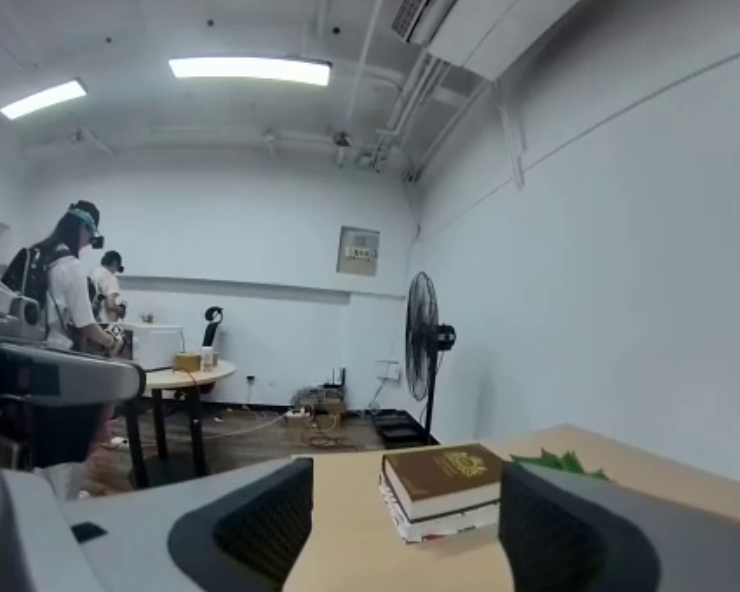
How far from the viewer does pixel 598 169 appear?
0.90 metres

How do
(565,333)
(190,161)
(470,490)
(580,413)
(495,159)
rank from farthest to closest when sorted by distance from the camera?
1. (190,161)
2. (495,159)
3. (565,333)
4. (580,413)
5. (470,490)

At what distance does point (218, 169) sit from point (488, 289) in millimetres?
3071

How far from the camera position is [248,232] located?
9.138ft

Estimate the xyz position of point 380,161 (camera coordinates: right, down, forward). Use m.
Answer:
(0.097, -1.579, 2.968)

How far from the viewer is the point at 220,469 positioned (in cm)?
147.1

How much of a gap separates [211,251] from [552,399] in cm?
323.5

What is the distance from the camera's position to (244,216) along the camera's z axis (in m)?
2.78

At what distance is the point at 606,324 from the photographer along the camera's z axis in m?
0.81

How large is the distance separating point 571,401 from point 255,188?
3.34 metres

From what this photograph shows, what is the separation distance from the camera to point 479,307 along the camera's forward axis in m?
1.72

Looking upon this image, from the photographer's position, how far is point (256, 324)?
9.162ft

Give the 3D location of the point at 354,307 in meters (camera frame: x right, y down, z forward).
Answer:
(-0.179, 0.125, 2.982)

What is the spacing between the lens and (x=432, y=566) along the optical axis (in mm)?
235

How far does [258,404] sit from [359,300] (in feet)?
5.39

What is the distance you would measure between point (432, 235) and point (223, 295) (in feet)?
7.62

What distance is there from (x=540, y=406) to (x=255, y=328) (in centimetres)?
273.1

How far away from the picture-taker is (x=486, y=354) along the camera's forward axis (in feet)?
5.16

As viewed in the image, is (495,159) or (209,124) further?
(209,124)

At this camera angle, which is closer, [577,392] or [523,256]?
[577,392]

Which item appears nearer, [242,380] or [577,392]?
[577,392]

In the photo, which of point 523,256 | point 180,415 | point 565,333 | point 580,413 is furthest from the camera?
point 180,415

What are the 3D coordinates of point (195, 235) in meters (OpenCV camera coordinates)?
(-1.897, -0.696, 2.663)
